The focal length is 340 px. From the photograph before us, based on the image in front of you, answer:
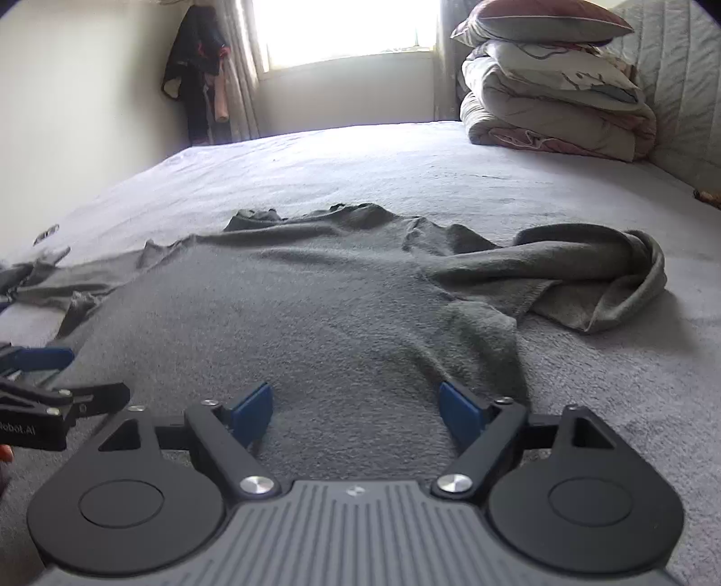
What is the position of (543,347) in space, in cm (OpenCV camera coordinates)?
(10.6, 2.3, 16.7)

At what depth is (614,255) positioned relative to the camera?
0.190m

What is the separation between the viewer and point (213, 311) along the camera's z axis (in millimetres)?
233

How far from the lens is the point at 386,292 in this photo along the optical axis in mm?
223

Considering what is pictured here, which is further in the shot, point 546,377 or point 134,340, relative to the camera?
point 134,340

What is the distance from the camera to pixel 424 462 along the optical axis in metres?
0.120

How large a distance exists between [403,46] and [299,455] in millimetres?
2780

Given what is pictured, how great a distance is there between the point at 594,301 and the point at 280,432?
0.210m

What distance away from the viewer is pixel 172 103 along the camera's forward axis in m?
1.983

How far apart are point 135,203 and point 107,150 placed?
1.518 m

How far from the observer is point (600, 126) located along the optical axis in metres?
0.589

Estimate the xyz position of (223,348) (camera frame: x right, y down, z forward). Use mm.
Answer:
(-82, 26, 196)

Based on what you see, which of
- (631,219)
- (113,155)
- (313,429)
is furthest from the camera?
(113,155)

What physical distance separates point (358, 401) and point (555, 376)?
0.336ft

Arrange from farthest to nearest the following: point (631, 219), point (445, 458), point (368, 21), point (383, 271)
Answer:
point (368, 21)
point (631, 219)
point (383, 271)
point (445, 458)

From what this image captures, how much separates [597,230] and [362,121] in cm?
246.7

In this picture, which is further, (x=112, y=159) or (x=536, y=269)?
(x=112, y=159)

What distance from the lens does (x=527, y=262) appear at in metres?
0.207

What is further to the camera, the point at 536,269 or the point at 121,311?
the point at 121,311

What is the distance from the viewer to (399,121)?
7.284ft

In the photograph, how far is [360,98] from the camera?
7.113 feet

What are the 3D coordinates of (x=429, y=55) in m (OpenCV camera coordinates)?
(0.533, -1.820, 1.885)

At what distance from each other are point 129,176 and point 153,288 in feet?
7.162
